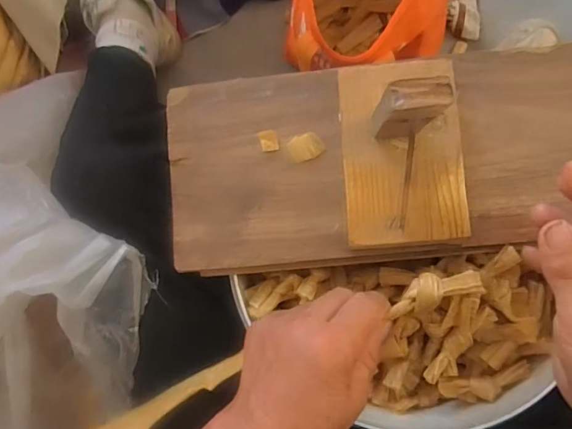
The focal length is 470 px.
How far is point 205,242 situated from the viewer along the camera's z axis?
14.92 inches

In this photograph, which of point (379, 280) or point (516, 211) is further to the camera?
point (379, 280)

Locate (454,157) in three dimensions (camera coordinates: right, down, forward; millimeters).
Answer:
(127, -43, 349)

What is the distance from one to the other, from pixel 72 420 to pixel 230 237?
33.2 centimetres

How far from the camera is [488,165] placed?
0.367 m

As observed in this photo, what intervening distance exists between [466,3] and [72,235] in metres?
0.655

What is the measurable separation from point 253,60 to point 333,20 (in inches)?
6.83

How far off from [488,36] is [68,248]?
64.0 centimetres

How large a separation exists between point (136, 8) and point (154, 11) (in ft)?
0.093

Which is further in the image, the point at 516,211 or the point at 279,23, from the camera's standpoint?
the point at 279,23

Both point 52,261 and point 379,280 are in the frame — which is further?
point 379,280

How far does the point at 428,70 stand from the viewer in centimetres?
36.1

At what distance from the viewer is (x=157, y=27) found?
0.671 metres

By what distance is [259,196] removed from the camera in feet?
1.259

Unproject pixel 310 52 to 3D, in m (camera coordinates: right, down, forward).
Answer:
(0.027, -0.175, 0.502)

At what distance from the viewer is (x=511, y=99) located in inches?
14.30

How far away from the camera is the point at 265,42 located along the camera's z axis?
2.521 feet

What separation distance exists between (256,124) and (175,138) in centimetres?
7.0

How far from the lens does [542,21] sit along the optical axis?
0.642 meters

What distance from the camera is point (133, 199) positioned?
40.9 centimetres

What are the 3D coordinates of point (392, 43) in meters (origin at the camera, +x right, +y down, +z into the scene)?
(0.111, -0.179, 0.487)

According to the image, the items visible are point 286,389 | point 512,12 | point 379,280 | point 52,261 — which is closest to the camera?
point 286,389

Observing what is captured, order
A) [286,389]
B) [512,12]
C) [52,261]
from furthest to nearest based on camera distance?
[512,12] > [52,261] > [286,389]
